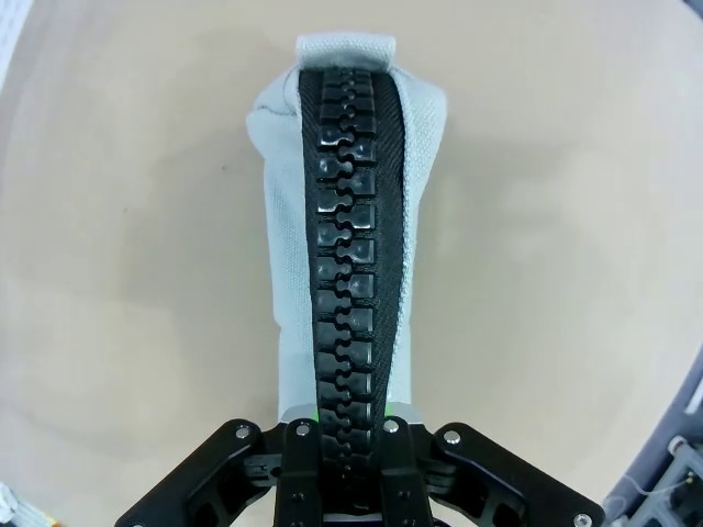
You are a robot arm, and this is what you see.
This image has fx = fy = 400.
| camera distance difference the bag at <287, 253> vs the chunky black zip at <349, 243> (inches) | 1.6 |
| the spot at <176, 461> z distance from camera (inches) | 9.0 |
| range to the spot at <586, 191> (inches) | 7.2 |
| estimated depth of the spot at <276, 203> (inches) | 4.9 |
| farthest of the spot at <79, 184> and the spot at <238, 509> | spot at <79, 184> |
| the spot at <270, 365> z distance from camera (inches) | 8.2 |
